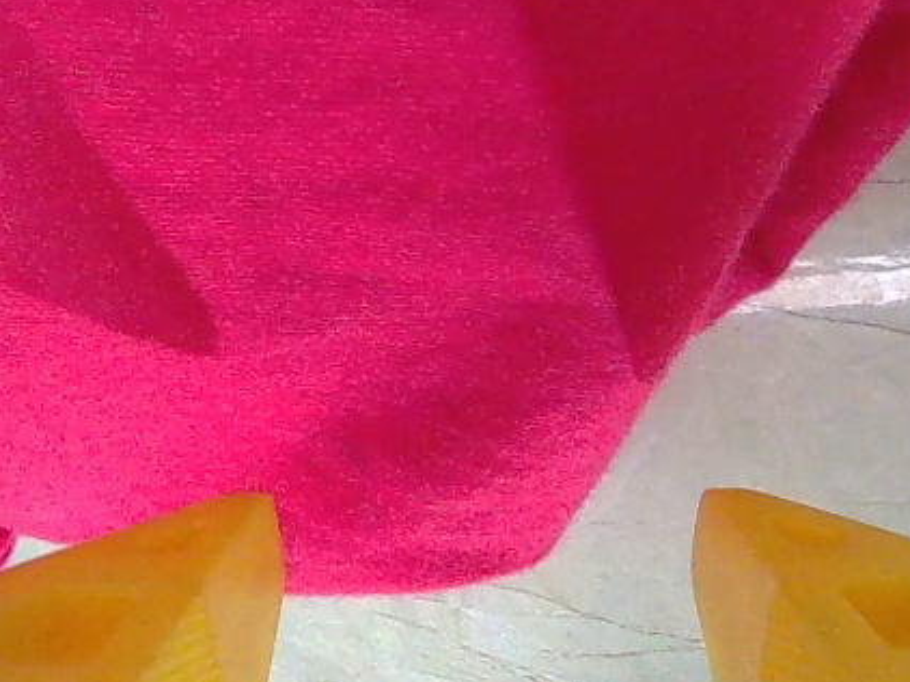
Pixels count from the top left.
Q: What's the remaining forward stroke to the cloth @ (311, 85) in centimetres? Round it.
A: 4
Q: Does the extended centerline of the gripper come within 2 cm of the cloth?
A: Nope
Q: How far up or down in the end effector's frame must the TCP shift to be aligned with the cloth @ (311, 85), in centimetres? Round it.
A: up: 4
